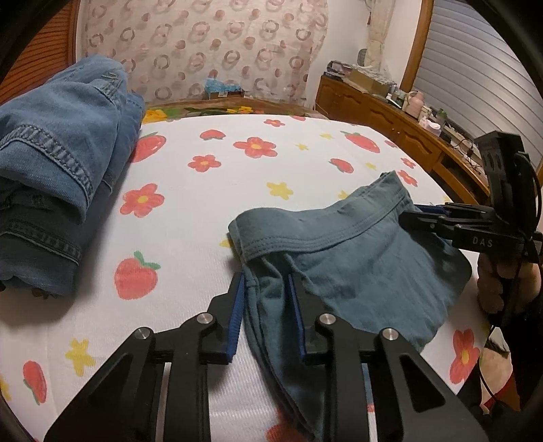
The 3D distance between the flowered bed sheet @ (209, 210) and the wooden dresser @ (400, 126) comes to 1.589 metres.
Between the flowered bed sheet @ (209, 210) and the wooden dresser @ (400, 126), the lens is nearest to the flowered bed sheet.
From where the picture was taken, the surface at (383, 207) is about 0.191 metres away.
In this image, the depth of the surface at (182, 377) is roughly 0.050 metres.
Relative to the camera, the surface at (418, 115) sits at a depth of 1.204 metres.
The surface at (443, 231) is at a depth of 0.159 metres.
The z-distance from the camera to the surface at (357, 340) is 0.065 metres.
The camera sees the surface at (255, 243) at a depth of 0.128 metres.
